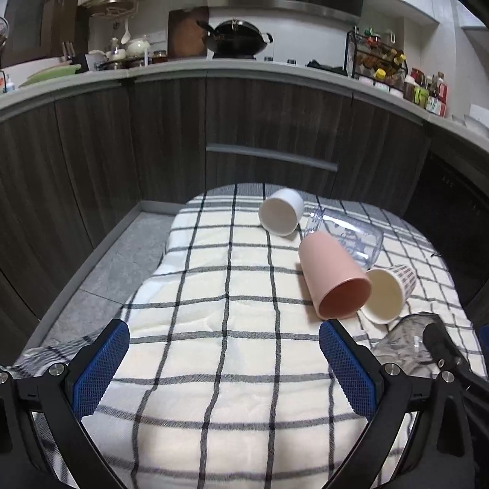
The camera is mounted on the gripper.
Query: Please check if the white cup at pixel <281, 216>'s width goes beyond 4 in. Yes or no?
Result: No
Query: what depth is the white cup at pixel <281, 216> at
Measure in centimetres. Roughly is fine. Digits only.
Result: 36
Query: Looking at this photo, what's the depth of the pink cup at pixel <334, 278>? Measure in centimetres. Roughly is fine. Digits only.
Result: 22
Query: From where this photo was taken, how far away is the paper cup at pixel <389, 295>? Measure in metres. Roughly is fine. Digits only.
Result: 0.23
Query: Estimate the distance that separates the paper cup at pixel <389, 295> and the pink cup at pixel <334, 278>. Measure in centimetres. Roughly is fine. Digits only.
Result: 9
